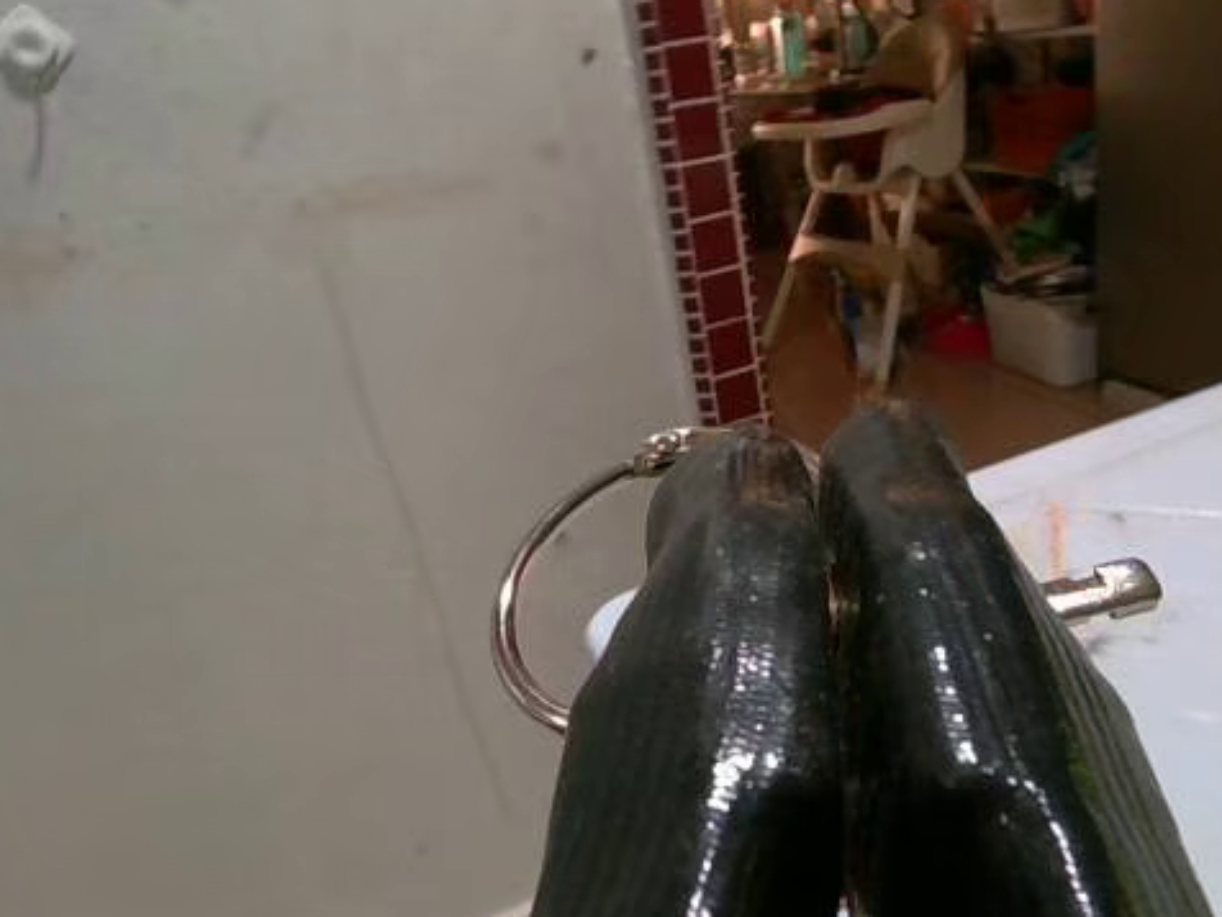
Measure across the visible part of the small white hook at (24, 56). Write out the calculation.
True size ~ 5.8 cm
Endpoints: (6, 83), (50, 20)
Apparent size = sqrt((50 - 6)**2 + (83 - 20)**2) = 77 px
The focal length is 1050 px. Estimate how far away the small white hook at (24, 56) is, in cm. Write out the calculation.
Distance from the camera = focal length * true size / apparent size = 1050 * 5.8 / 77 = 79.1 cm
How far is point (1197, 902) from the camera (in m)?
0.06
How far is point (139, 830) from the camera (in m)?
0.90
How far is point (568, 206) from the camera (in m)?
0.92
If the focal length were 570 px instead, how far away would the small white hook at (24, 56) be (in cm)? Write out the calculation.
Distance from the camera = focal length * true size / apparent size = 570 * 5.8 / 77 = 42.9 cm
